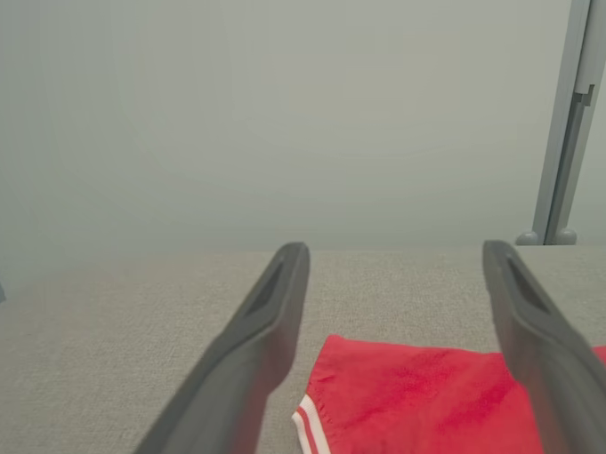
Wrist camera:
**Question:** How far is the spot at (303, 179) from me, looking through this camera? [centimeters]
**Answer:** Roughly 74.5 cm.

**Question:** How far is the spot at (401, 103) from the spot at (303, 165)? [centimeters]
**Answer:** Roughly 18.9 cm.

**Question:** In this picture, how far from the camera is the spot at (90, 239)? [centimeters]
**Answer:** Its depth is about 82.8 cm.

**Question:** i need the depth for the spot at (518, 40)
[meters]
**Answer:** Looks like 0.608 m.

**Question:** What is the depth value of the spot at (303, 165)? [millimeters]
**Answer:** Close to 734 mm.

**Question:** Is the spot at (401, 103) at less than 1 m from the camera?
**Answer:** yes

